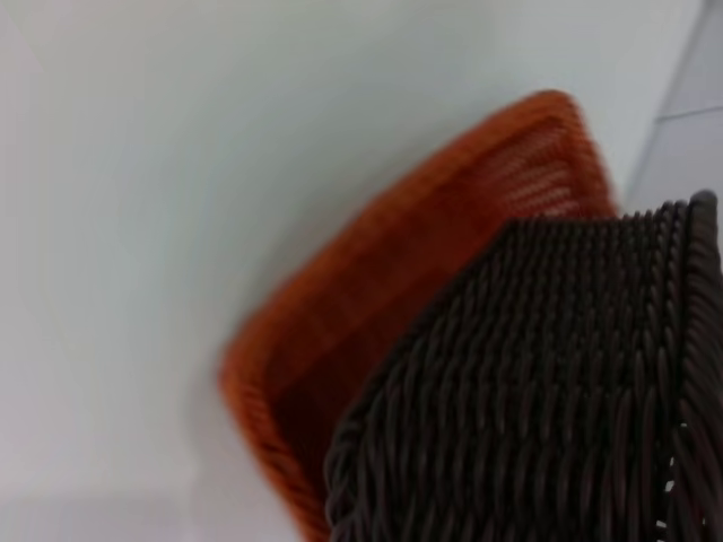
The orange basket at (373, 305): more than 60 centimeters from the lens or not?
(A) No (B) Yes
(A) No
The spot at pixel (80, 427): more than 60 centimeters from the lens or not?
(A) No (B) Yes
(A) No
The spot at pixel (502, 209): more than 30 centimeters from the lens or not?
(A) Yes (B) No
(A) Yes
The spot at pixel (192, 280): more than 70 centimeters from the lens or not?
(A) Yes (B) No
(B) No
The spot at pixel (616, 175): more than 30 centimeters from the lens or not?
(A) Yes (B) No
(A) Yes
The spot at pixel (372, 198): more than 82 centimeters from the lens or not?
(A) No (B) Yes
(A) No
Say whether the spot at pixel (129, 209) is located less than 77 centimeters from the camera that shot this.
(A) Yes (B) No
(A) Yes
